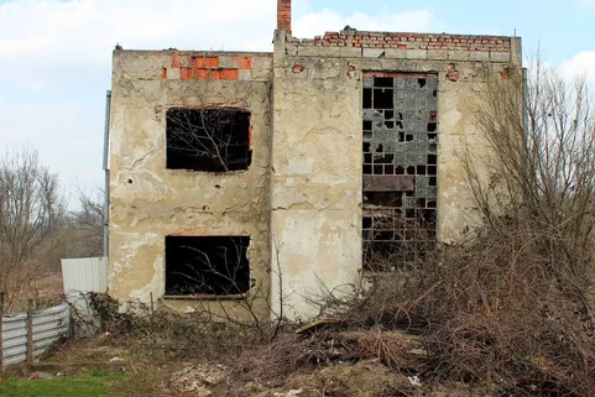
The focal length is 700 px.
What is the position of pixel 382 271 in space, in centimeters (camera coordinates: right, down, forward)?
(163, 140, 1341)

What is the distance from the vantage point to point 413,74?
47.0 feet

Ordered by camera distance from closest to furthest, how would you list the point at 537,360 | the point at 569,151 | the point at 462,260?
the point at 537,360 < the point at 462,260 < the point at 569,151

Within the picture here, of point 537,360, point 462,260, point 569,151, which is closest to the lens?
point 537,360

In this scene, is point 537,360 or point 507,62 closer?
point 537,360

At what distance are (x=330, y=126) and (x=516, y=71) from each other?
395cm

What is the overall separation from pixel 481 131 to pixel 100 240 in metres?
31.1

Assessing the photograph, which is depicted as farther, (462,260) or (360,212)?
(360,212)

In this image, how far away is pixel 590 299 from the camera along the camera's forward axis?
447 inches

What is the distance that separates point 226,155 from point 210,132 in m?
0.73

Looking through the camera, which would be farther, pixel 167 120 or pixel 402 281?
pixel 167 120

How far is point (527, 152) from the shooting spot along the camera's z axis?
1356 cm

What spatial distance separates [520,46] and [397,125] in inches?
119

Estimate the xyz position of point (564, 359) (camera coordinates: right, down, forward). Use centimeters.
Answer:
(339, 204, 882)

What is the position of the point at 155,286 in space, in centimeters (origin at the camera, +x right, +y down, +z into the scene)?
(-300, 185, 1495)

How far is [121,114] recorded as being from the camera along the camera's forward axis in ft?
49.3

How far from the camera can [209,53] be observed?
15.2 meters

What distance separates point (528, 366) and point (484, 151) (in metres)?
6.34

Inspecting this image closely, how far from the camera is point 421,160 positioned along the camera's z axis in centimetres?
1437

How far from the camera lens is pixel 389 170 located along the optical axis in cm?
1440

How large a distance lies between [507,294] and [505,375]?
1.33 metres

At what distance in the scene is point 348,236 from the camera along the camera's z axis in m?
14.1

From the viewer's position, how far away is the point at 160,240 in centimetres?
1500
